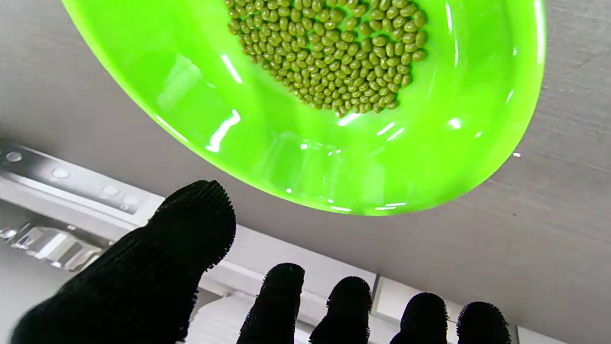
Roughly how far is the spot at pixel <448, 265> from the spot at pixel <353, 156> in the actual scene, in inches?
8.1 in
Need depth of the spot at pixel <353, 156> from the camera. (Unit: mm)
192 mm
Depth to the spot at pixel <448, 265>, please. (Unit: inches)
12.7 in
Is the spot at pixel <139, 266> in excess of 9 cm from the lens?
no
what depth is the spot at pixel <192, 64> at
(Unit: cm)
17.6 cm
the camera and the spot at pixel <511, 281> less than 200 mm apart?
no
